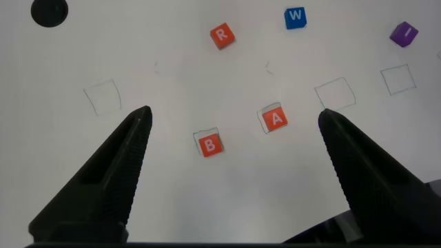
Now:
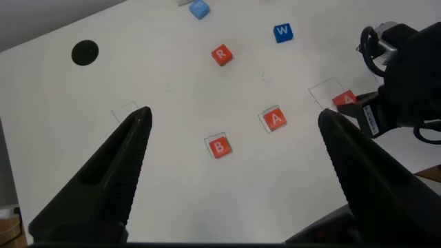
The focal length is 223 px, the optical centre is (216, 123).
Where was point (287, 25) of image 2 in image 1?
[302, 9]
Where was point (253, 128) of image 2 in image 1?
[249, 126]
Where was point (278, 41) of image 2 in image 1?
[288, 27]
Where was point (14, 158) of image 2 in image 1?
out of view
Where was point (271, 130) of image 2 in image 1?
[270, 130]
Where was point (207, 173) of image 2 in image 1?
[194, 173]
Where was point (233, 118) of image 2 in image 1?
[229, 113]
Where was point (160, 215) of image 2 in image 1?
[137, 216]
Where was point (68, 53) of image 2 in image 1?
[28, 8]
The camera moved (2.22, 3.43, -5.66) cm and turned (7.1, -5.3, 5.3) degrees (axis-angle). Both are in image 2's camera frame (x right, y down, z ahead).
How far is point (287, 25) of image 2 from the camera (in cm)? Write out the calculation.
Same point in image 1: (302, 9)
Lens distortion: small
With the camera's turn undone = (302, 9) rotated by (-7.1, 5.3, -5.3) degrees = (311, 30)
Shift in x = 311 − 287 = 24 px
Pixels from centre = 311 − 216 = 95 px
Depth = (focal length × move right − pixels from centre × move ahead) ÷ shift = (223 × 2.22 − 95 × (-5.66)) ÷ 24 = (495.06 − (-537.7)) ÷ 24 = 1032.76 ÷ 24 = 43.0 cm
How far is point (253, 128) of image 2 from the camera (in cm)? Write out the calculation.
Same point in image 1: (249, 126)
Lens distortion: small
With the camera's turn undone = (249, 126) rotated by (-7.1, 5.3, -5.3) degrees = (272, 150)
Shift in y = 150 − 128 = 22 px
Pixels from centre = 150 − 123 = 27 px
Depth = (focal length × move down − pixels from centre × move ahead) ÷ shift = (223 × 3.43 − 27 × (-5.66)) ÷ 22 = (764.89 − (-152.82)) ÷ 22 = 917.71 ÷ 22 = 41.7 cm
